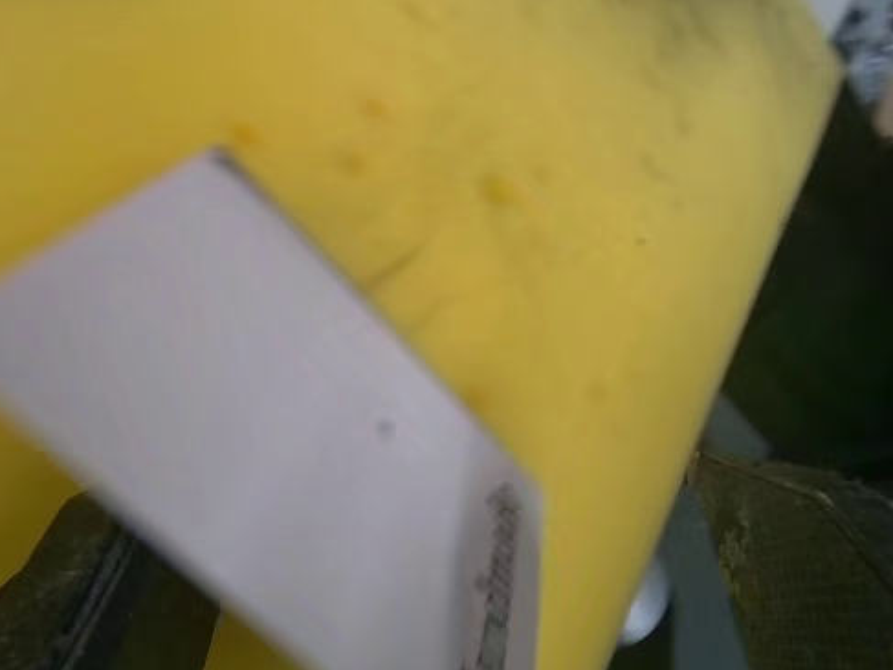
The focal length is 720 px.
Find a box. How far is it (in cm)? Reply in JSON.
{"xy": [252, 480], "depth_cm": 7.5}
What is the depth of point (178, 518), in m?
0.067
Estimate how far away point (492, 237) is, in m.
0.162
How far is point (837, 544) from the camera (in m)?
0.071
